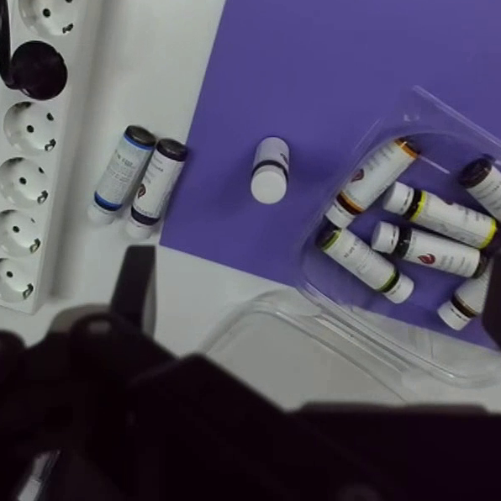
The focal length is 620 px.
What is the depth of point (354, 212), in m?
0.44
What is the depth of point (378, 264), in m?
0.45
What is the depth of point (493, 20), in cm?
40.3
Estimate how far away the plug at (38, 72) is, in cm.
41.7
